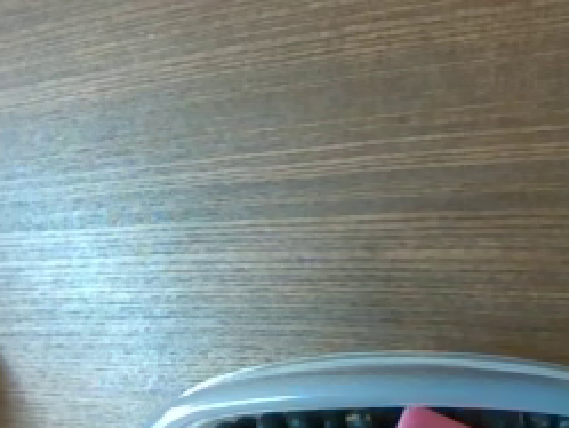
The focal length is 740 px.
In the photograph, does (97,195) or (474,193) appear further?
(97,195)

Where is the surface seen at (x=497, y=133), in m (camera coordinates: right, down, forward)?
(0.073, -0.027, 0.250)

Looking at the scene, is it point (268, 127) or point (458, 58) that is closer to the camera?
point (458, 58)

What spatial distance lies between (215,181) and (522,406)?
0.156 m

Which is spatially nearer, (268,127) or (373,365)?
(373,365)

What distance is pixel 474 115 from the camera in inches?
10.00

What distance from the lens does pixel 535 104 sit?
24.6 centimetres

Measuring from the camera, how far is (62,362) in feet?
1.024

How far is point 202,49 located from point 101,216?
81 millimetres

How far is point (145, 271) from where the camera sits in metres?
0.301

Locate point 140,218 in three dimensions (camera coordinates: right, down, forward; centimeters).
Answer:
(-5.8, 0.2, 30.4)

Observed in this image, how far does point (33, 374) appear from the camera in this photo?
1.042 ft

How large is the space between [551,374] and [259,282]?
0.432ft

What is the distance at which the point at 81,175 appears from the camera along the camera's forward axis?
31.8cm

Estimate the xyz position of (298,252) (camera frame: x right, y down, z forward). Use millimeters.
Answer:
(5, 14, 275)

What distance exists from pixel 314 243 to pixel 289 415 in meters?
0.079

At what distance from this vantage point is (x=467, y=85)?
25.6 cm

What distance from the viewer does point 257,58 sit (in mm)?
290

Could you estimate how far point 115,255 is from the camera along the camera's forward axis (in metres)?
0.307

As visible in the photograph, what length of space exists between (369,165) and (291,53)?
0.180ft

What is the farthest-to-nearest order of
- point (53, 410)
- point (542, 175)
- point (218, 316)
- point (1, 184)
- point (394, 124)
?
point (1, 184) > point (53, 410) > point (218, 316) > point (394, 124) > point (542, 175)

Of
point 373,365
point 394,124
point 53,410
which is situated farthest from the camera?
point 53,410
